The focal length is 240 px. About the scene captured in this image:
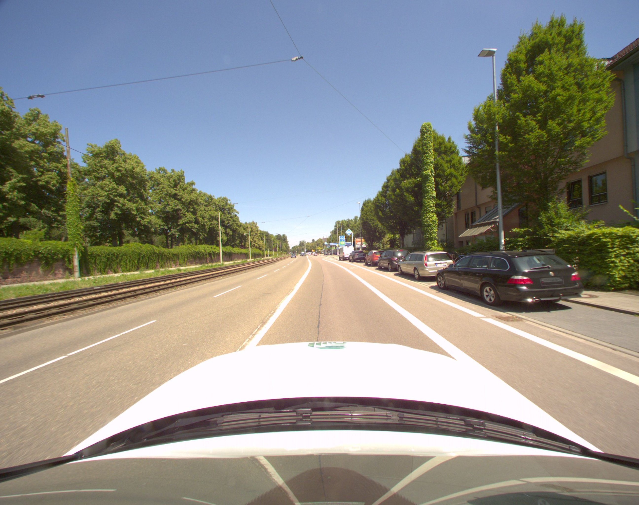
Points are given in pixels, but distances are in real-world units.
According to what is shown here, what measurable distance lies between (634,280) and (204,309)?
1443 centimetres

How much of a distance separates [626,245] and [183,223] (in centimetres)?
4822

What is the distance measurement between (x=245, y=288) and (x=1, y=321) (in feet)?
21.5

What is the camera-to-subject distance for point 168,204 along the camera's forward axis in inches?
1560

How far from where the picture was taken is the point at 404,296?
8.28 metres

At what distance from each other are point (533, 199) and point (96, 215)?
126 feet

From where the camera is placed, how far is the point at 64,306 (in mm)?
8881

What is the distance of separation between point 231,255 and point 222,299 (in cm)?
5044

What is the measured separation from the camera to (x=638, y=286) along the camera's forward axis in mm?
7077

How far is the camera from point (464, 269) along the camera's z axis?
26.2 ft

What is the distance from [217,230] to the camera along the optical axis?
5212 cm

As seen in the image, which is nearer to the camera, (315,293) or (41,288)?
(315,293)

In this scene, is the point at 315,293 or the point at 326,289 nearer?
the point at 315,293

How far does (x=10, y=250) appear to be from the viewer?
16073 mm

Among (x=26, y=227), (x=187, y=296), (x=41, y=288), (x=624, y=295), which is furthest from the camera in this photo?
(x=26, y=227)

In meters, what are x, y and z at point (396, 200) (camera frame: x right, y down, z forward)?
(6.65, -4.56, 21.91)

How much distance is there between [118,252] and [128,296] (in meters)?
19.1

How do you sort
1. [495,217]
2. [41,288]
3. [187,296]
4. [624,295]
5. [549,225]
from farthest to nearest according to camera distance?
[495,217]
[41,288]
[549,225]
[187,296]
[624,295]

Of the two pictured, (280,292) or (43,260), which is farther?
(43,260)

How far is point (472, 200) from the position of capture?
73.3 feet

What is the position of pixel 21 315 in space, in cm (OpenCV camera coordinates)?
(-960, 202, 759)

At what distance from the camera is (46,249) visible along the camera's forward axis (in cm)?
1809

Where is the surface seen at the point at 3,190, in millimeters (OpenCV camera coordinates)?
(-23334, -4313, 17397)
